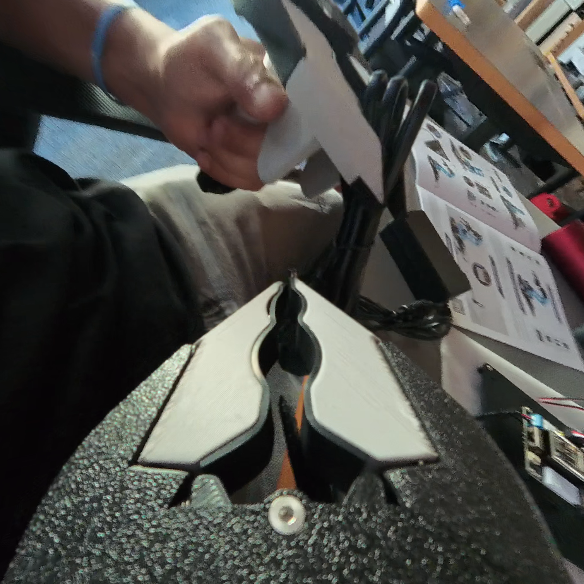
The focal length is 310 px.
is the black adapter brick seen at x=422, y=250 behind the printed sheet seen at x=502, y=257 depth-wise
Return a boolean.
False
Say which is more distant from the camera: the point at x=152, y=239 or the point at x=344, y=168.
The point at x=152, y=239
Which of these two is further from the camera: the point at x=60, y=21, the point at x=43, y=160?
The point at x=43, y=160
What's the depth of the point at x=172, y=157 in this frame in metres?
1.214m
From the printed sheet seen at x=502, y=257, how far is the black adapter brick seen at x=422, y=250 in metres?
0.235m
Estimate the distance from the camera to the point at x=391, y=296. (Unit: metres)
0.304m
